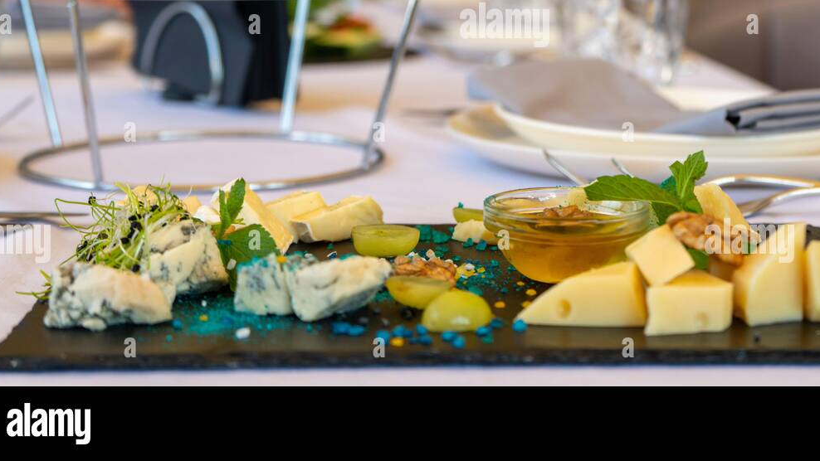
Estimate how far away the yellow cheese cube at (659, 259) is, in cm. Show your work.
Edges: (643, 235), (673, 279)
Actual span ≈ 2.2 cm
Span in the image = √((673 - 643)² + (279 - 235)²) = 53 px
Focal length ≈ 1230 px
Distance from the camera = focal length × actual span / span in the image = 1230 × 2.2 / 53 = 51.1 cm
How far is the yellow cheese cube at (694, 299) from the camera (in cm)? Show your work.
Edges: (645, 303), (733, 303)
Actual span ≈ 3.5 cm
Span in the image = 733 - 645 = 88 px
Distance from the camera = focal length × actual span / span in the image = 1230 × 3.5 / 88 = 48.9 cm
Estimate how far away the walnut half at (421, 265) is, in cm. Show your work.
Edges: (393, 262), (458, 273)
Actual span ≈ 3.0 cm
Span in the image = √((458 - 393)² + (273 - 262)²) = 66 px
Distance from the camera = focal length × actual span / span in the image = 1230 × 3.0 / 66 = 55.9 cm
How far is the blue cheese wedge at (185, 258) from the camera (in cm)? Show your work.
Edges: (143, 272), (227, 272)
Actual span ≈ 3.5 cm
Span in the image = 227 - 143 = 84 px
Distance from the camera = focal length × actual span / span in the image = 1230 × 3.5 / 84 = 51.2 cm
